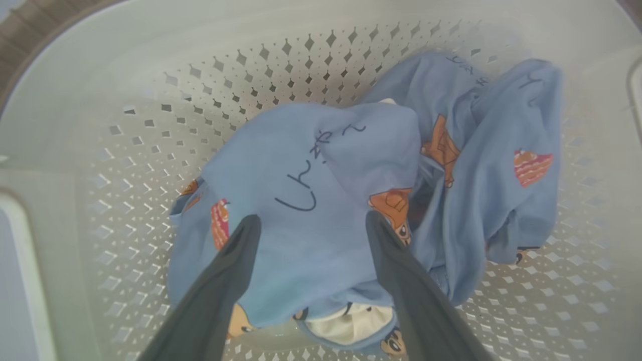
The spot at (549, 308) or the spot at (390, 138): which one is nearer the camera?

The spot at (390, 138)

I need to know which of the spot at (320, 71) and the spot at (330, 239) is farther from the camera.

The spot at (320, 71)

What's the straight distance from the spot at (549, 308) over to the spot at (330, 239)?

Roughly 156 mm

